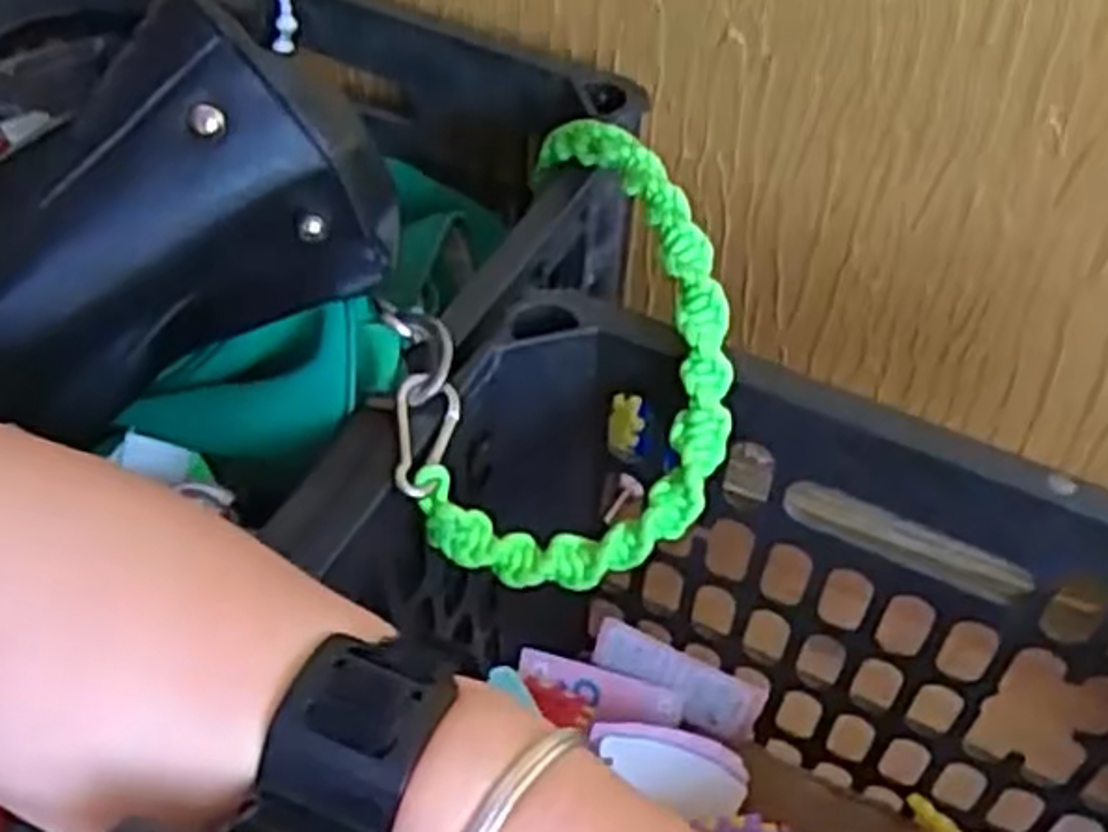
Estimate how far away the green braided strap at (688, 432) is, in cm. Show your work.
Edge pixels: (638, 138), (467, 570)
Real size ≈ 17.6 cm
Size in pixels = sqrt((638 - 467)^2 + (570 - 138)^2) = 465 px
Focal length ≈ 1190 px
Depth = focal length * real size / size in pixels = 1190 * 17.6 / 465 = 45.0 cm
